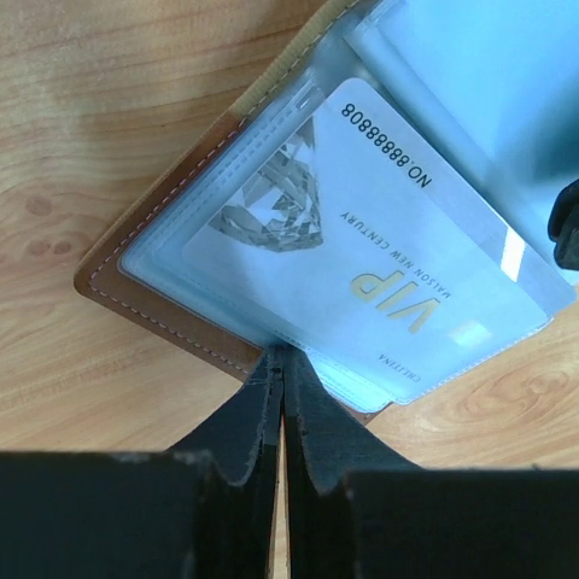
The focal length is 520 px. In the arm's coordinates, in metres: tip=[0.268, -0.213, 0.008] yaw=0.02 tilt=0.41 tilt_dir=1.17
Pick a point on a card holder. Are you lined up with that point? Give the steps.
Card holder: pixel (197, 268)
Going straight down, the gripper lands at: (279, 347)
Error right in the picture ≈ -0.022 m
Error up in the picture ≈ 0.035 m
Picture right, in the arm's axes = (cos(yaw), sin(yaw)) = (cos(0.02), sin(0.02)) = (1.000, 0.020)
Picture up, in the arm's axes = (-sin(yaw), cos(yaw)) = (-0.020, 1.000)
Move = error right × picture right + error up × picture up = -0.022 × (1.000, 0.020) + 0.035 × (-0.020, 1.000) = (-0.023, 0.035) m
New position = tip + move = (0.268, -0.213) + (-0.023, 0.035) = (0.245, -0.178) m
Length of the move = √((-0.023)² + 0.035²) = 0.042 m
Lined up (within 0.02 m)? 0.042 ≥ 0.02, so no
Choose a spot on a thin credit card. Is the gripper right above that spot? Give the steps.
Thin credit card: pixel (357, 250)
Going straight down, the gripper lands at: (279, 347)
Error right in the picture ≈ 0.014 m
Error up in the picture ≈ 0.040 m
Picture right, in the arm's axes = (cos(yaw), sin(yaw)) = (cos(0.02), sin(0.02)) = (1.000, 0.020)
Picture up, in the arm's axes = (-sin(yaw), cos(yaw)) = (-0.020, 1.000)
Move = error right × picture right + error up × picture up = 0.014 × (1.000, 0.020) + 0.040 × (-0.020, 1.000) = (0.013, 0.040) m
New position = tip + move = (0.268, -0.213) + (0.013, 0.040) = (0.281, -0.173) m
Length of the move = √(0.013² + 0.040²) = 0.042 m
Lined up (within 0.02 m)? 0.042 ≥ 0.02, so no
